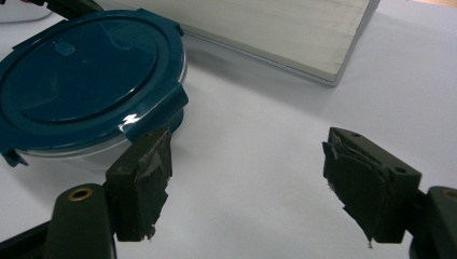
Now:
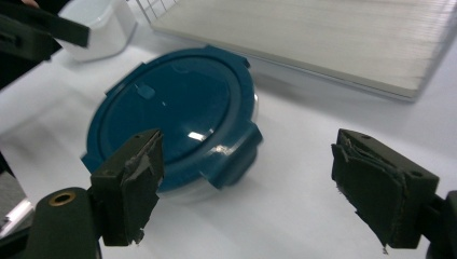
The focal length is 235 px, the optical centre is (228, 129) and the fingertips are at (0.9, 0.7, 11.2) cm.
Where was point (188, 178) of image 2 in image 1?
[104, 136]
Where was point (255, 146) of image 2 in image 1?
[182, 108]
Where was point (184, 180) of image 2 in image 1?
[99, 138]
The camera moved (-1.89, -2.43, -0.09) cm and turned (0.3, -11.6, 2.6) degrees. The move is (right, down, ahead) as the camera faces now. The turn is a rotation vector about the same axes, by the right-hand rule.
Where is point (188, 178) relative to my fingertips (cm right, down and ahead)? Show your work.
Match in image 1: (104, 136)
Lens distortion: small
With the camera's turn undone = (104, 136) rotated by (-0.3, 11.6, -2.6) degrees = (160, 141)
Shift in y = 141 − 178 = -37 px
Pixels from centre = 141 − 129 = 12 px
Depth = (focal length × move down − pixels from centre × move ahead) ÷ shift = (235 × (-2.43) − 12 × (-0.09)) ÷ (-37) = (-571.05 − (-1.08)) ÷ (-37) = -569.97 ÷ (-37) = 15.4 cm
Right of the camera = (x − centre x) × depth ÷ focal length = (188 − 228) × 15.4 ÷ 235 = -2.6 cm
Down from the camera = (y − centre y) × depth ÷ focal length = (178 − 129) × 15.4 ÷ 235 = 3.2 cm
From the fingertips = (right, down, depth) − fingertips = (-2.6, 3.2, 15.4) − (0.9, 0.7, 11.2) = (-3.5, 2.5, 4.2) cm
If I closed now, would that point be between the fingertips? no
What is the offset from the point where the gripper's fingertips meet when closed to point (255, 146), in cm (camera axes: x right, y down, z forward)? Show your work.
Match in image 1: (182, 108)
Lens distortion: small
With the camera's turn undone = (182, 108) rotated by (-0.3, 11.6, -2.6) degrees = (229, 111)
Shift in y = 111 − 146 = -35 px
Pixels from centre = 111 − 129 = -18 px
Depth = (focal length × move down − pixels from centre × move ahead) ÷ shift = (235 × (-2.43) − (-18) × (-0.09)) ÷ (-35) = (-571.05 − 1.62) ÷ (-35) = -572.67 ÷ (-35) = 16.4 cm
Right of the camera = (x − centre x) × depth ÷ focal length = (255 − 228) × 16.4 ÷ 235 = 1.9 cm
Down from the camera = (y − centre y) × depth ÷ focal length = (146 − 129) × 16.4 ÷ 235 = 1.2 cm
From the fingertips = (right, down, depth) − fingertips = (1.9, 1.2, 16.4) − (0.9, 0.7, 11.2) = (1.0, 0.5, 5.2) cm
If I closed now, would that point be between the fingertips? no
